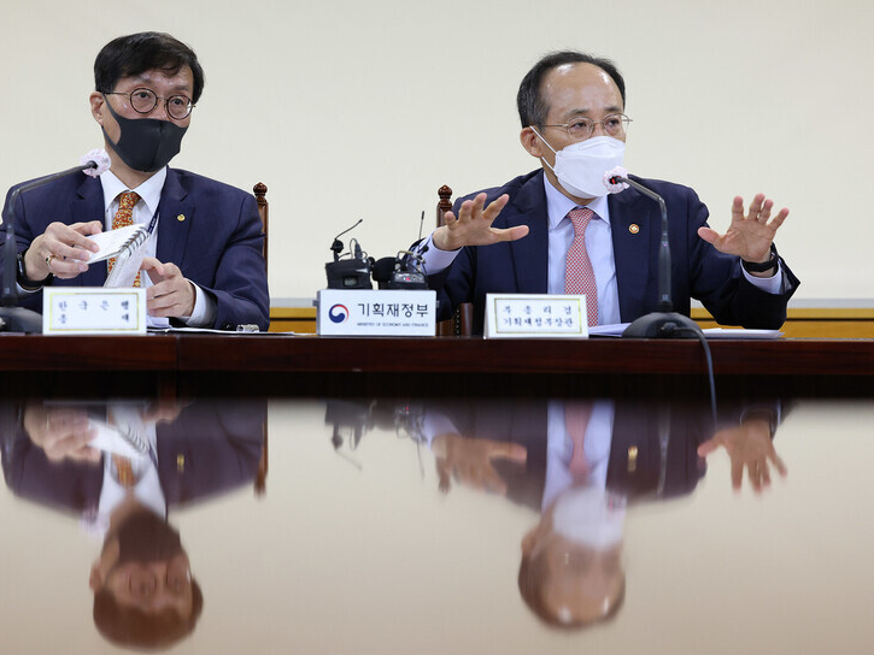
From the viewpoint of this photo, the man wearing white mask at <598, 224> is 11.0ft away.
In this image, the depth of the microphone at <10, 254> is roughly 8.8ft.
Between the white face mask at <586, 164> and the name plate with text at <375, 312>, the lens is nearest to the name plate with text.
The straight-line distance between the name plate with text at <375, 312> and the black wire at <708, 369> is 2.1ft.
In the comparison between point <567, 206> and point <558, 354>, the closer to the camera is point <558, 354>.
